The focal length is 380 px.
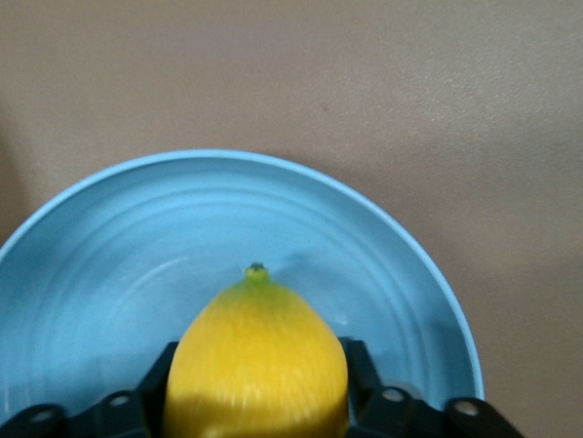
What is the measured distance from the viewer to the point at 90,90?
6.14 inches

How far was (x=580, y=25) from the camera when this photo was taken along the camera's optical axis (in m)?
0.145

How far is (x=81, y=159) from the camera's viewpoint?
0.159 meters

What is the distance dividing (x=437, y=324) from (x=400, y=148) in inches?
2.75

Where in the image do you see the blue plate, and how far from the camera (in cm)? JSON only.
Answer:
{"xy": [125, 263], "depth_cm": 15.6}

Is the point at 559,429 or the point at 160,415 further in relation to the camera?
the point at 559,429

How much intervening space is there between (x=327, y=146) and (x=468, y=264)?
77 millimetres

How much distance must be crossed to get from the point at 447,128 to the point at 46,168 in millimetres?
169

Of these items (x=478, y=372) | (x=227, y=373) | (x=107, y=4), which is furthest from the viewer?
(x=107, y=4)

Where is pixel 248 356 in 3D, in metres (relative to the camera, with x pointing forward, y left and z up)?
(0.105, 0.012, -0.038)

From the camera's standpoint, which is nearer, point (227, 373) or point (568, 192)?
point (227, 373)

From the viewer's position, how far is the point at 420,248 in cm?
13.8

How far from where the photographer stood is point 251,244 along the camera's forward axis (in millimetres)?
154

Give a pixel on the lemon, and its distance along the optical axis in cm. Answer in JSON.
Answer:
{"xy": [254, 371], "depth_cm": 10.3}

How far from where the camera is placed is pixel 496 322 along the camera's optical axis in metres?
0.158

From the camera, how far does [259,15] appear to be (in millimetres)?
150

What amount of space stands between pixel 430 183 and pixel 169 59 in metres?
0.119

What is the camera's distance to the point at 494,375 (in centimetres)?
16.0

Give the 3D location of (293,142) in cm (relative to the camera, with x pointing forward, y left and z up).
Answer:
(15.5, -0.1, 3.1)
